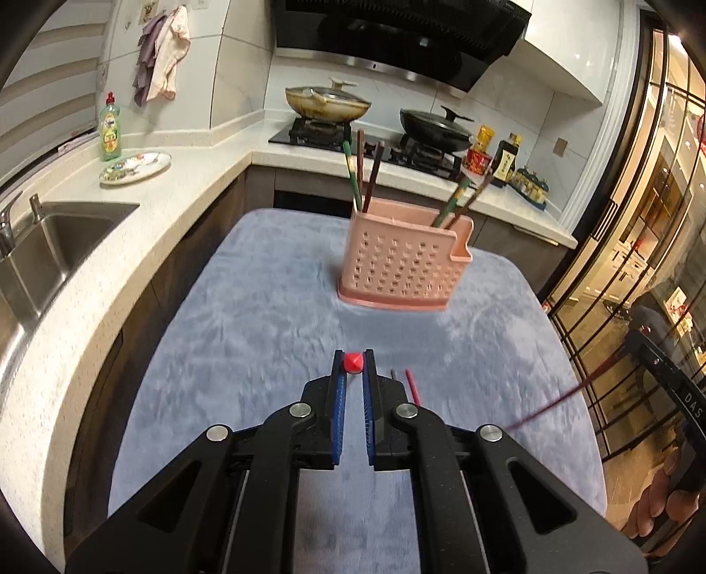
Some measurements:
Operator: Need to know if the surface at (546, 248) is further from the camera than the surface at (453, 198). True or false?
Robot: true
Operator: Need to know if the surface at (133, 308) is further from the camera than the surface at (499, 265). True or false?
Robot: false
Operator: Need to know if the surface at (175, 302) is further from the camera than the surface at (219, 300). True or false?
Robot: true
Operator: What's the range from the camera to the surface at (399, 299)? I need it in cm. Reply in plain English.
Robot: Looks like 40.8 cm.
